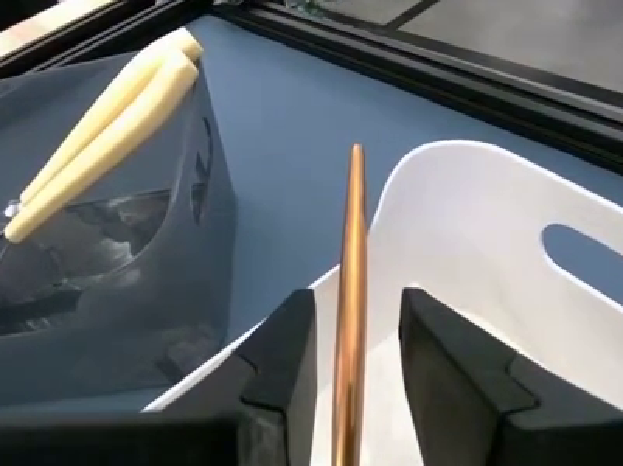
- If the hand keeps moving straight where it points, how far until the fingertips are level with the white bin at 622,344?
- 3.1 centimetres.
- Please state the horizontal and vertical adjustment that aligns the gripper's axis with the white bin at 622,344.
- Right by 8.1 centimetres, down by 2.7 centimetres.
